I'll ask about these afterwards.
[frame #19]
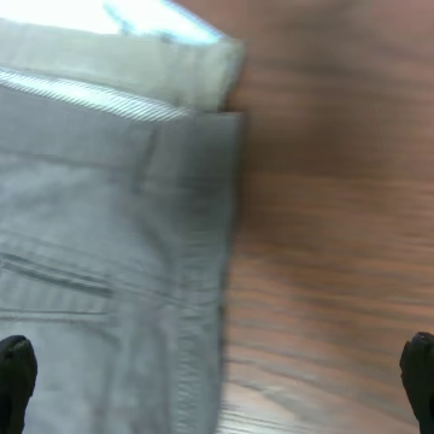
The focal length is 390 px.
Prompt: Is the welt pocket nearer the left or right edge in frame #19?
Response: left

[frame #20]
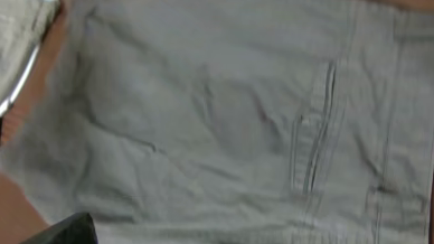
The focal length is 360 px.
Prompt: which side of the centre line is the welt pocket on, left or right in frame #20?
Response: right

